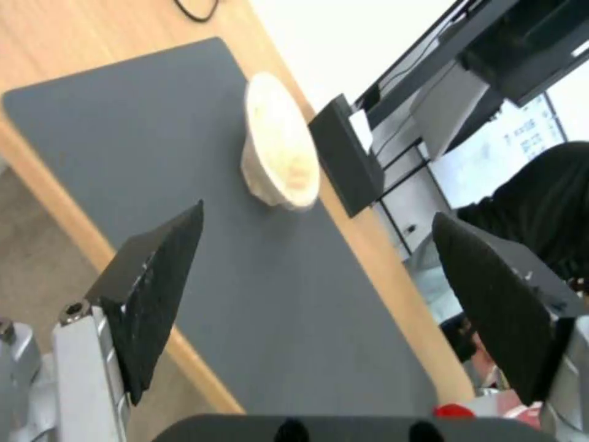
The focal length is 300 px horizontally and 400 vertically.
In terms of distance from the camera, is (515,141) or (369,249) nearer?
(369,249)

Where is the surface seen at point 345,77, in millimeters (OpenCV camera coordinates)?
(137, -290, 789)

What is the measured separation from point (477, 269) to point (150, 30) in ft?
1.49

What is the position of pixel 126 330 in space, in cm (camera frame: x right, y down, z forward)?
(-4.4, 2.1, 7.8)

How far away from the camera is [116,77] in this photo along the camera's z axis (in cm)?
32.7

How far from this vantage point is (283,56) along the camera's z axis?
31.64 inches

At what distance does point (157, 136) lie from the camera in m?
0.34

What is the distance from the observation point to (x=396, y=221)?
10.162 feet

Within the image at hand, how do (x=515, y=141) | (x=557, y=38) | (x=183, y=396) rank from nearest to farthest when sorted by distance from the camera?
(x=557, y=38) < (x=183, y=396) < (x=515, y=141)

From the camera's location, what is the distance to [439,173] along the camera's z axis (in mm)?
2667

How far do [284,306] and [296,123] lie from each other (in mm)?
243

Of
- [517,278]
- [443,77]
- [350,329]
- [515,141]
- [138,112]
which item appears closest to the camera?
[517,278]

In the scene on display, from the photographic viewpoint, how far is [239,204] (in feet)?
1.36

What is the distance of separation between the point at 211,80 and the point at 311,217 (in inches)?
9.75

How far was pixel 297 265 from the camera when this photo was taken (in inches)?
18.39

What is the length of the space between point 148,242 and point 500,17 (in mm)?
1073

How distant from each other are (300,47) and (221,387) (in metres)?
0.69

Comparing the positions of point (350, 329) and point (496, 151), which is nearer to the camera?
point (350, 329)

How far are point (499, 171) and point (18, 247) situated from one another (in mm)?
3049

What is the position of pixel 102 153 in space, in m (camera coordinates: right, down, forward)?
(-0.182, -0.050, 0.282)

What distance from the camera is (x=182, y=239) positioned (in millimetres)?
112

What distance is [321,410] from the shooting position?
0.39 m

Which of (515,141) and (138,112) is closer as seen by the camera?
(138,112)
